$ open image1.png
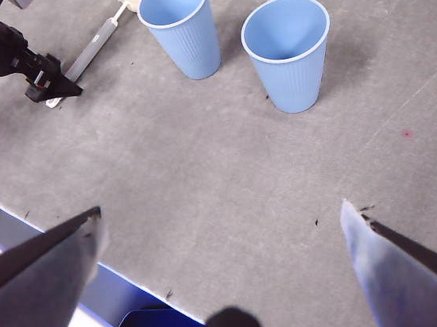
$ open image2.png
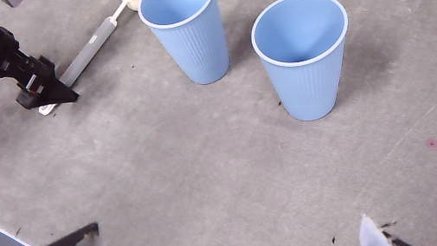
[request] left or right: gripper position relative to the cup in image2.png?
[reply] left
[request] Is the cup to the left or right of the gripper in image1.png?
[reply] right
